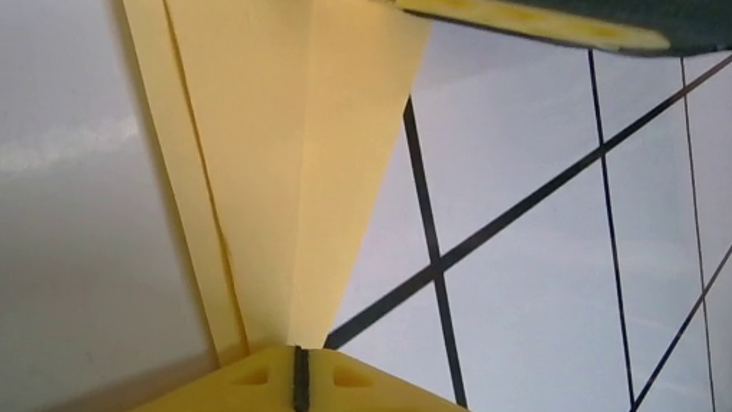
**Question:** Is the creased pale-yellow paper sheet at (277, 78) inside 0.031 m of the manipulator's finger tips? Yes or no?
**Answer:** no

